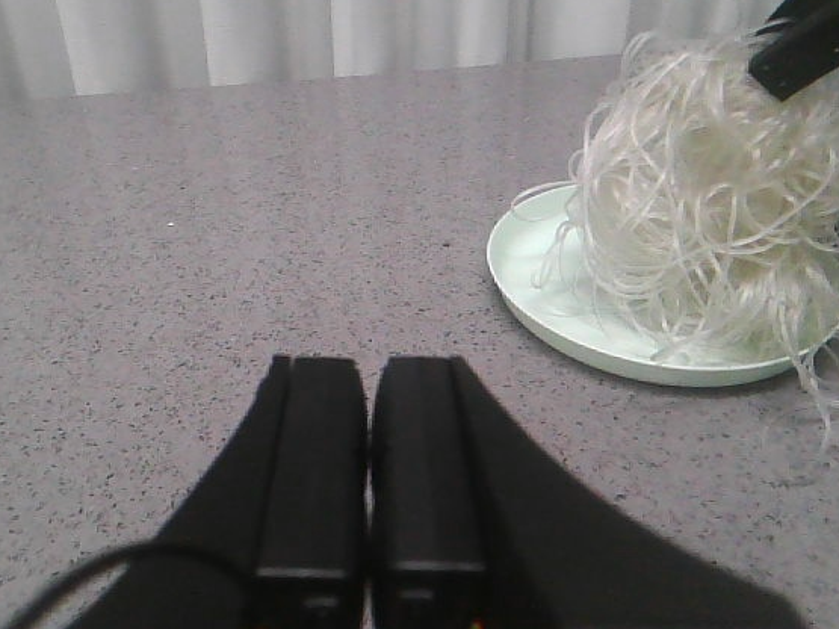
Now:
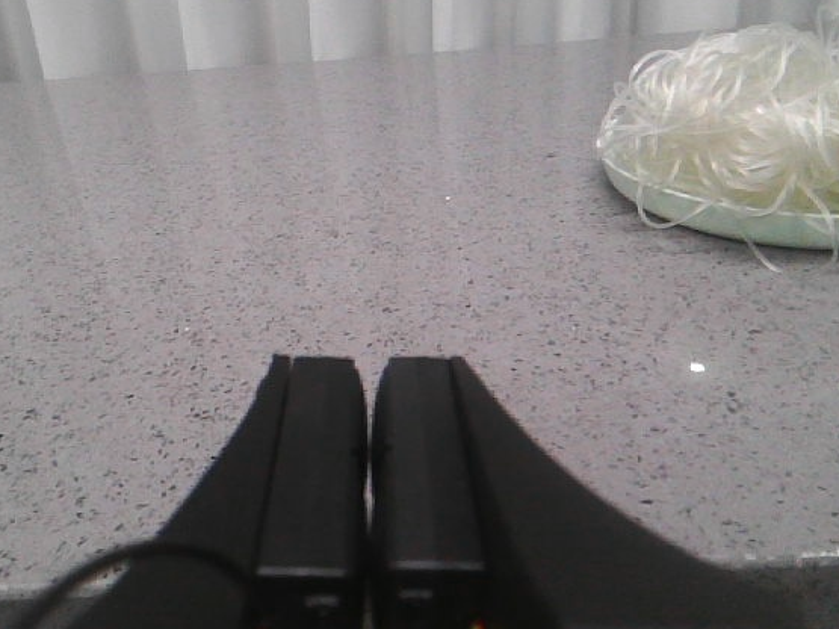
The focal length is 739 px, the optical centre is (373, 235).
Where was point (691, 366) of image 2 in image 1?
hidden
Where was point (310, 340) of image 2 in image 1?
hidden
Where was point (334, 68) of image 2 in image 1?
[234, 97]
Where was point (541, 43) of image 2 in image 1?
[441, 65]
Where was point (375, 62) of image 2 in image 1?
[276, 90]
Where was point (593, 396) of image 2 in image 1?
hidden
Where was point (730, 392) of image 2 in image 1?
hidden
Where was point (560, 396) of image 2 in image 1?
hidden
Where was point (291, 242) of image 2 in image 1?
[194, 374]
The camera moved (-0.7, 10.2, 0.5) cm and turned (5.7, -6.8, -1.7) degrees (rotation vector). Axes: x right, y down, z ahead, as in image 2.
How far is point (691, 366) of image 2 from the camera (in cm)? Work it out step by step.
In image 1: hidden, so can't triangulate
Estimated depth ~ 25.4 cm
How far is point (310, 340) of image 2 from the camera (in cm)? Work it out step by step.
In image 1: hidden, so can't triangulate
Estimated depth ~ 28.6 cm
